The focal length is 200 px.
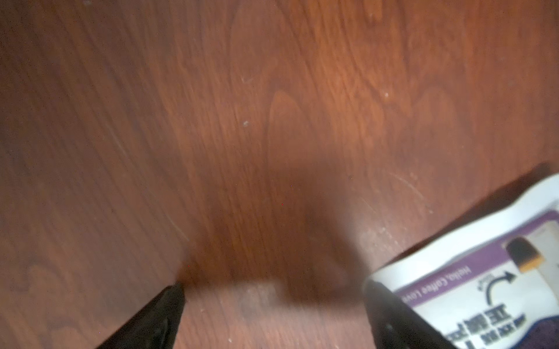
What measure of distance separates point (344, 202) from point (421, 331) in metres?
0.048

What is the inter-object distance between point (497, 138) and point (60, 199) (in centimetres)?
19.7

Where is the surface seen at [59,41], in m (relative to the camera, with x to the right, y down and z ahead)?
(-0.086, -0.052, 0.078)

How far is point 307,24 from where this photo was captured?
7.8 centimetres

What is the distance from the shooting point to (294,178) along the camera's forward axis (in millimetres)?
88

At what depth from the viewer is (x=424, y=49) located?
0.080 meters

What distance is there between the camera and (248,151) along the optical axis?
0.086m

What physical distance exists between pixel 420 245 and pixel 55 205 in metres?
0.171

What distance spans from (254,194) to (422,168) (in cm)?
7.7

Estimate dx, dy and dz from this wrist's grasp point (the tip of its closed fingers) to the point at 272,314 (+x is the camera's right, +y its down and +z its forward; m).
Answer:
(-0.002, 0.014, 0.004)

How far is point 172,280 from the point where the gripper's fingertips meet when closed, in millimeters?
51

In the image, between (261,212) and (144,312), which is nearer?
(144,312)

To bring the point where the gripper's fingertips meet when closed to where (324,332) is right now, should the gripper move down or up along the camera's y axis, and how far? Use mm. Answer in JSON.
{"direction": "down", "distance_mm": 24}

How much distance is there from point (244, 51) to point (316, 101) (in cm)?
3.5

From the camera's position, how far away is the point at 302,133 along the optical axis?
0.085 m

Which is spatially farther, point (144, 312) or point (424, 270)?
point (424, 270)

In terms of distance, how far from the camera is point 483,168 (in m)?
0.089

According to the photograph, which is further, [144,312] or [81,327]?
[81,327]

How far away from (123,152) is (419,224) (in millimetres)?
138

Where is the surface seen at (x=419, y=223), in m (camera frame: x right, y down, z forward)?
(0.068, 0.019, 0.092)

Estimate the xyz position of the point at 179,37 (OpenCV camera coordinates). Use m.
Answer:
(-0.038, -0.053, 0.078)

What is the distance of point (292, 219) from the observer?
0.091 meters

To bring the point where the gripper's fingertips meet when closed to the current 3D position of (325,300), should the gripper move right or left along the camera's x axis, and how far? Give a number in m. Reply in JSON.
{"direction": "right", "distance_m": 0.025}

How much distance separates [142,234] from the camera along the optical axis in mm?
92

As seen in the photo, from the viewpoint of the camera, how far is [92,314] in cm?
9.9
